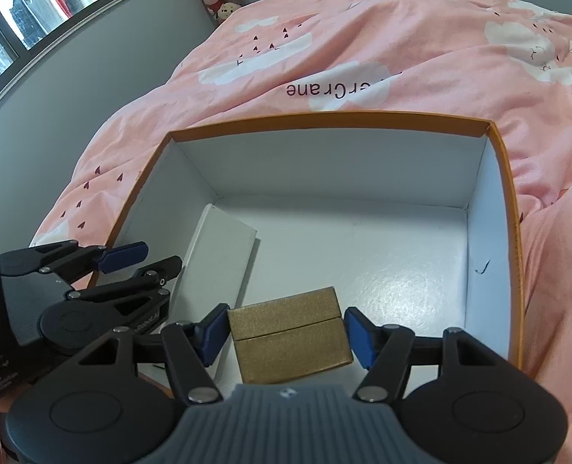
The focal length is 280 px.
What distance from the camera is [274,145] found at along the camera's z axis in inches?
10.10

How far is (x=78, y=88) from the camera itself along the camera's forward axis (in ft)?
3.330

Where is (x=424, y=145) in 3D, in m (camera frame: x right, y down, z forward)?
(0.109, -0.069, 0.203)

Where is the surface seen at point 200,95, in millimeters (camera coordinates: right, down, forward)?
(-143, -229, 429)

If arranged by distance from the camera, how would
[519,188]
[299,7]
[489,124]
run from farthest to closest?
[299,7] → [519,188] → [489,124]

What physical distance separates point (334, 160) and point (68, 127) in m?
1.418

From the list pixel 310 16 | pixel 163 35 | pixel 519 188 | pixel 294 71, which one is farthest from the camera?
pixel 163 35

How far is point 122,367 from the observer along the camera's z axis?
0.059 meters

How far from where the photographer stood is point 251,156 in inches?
10.93

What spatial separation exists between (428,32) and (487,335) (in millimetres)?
406

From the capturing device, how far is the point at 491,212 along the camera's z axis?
167mm

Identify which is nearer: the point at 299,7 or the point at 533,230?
the point at 533,230

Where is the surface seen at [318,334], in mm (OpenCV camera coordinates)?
(15, 47, 128)

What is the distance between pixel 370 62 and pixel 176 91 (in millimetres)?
340

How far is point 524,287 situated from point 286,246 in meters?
0.227

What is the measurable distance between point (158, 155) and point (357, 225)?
0.698 feet

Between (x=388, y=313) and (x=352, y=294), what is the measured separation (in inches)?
1.49

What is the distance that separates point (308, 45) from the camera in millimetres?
403

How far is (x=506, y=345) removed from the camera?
0.108 meters

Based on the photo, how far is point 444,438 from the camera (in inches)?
1.53

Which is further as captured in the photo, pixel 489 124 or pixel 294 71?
pixel 294 71

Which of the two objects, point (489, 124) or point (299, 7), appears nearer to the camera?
point (489, 124)

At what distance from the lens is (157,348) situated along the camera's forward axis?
0.272 feet
